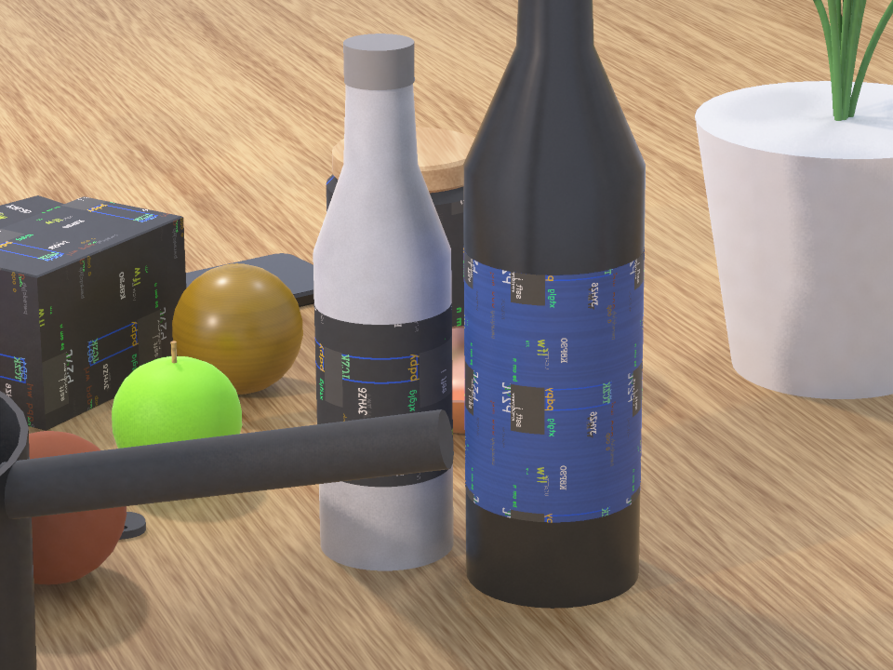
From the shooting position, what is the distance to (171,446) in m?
1.047

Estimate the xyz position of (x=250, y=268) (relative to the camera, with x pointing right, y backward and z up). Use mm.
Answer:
(-99, -1432, 34)

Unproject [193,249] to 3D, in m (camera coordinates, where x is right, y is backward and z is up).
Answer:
(-0.150, -1.673, 0.050)

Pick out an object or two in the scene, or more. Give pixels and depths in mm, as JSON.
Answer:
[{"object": "box", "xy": [85, 303], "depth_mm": 1410}]

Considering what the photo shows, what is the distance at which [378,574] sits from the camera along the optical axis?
124.0 cm

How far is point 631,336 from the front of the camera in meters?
1.182

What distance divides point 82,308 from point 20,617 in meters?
0.346

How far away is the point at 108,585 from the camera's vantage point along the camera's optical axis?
1231 millimetres

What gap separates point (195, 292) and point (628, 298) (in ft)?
1.050

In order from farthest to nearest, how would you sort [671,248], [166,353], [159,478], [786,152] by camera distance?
[671,248]
[166,353]
[786,152]
[159,478]

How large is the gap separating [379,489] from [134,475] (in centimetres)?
20.5

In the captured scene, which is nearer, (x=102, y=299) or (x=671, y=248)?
(x=102, y=299)

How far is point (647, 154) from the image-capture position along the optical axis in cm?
185.6

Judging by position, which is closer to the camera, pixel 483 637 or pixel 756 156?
pixel 483 637

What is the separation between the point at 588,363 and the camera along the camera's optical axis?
1.171 m

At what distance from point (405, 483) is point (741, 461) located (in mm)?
205

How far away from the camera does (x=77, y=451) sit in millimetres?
1211

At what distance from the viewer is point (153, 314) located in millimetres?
1459
